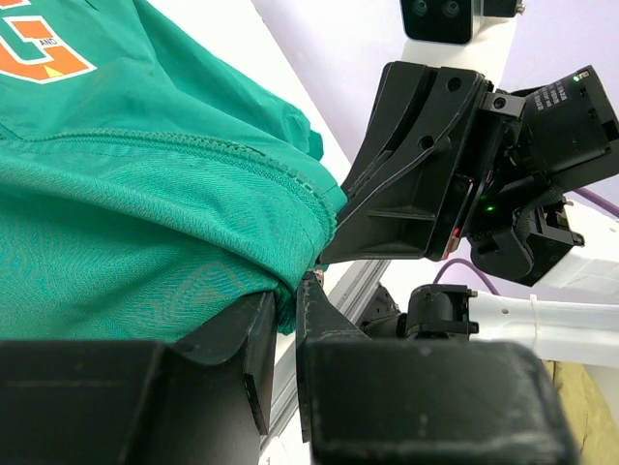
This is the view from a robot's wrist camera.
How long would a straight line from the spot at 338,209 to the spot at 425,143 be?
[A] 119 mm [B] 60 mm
B

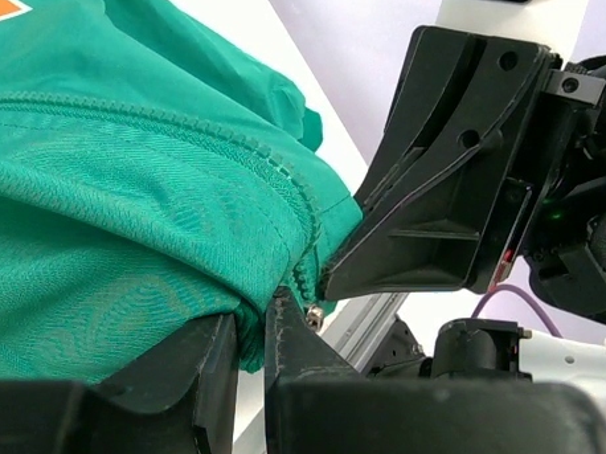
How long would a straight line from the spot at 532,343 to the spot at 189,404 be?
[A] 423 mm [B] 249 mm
A

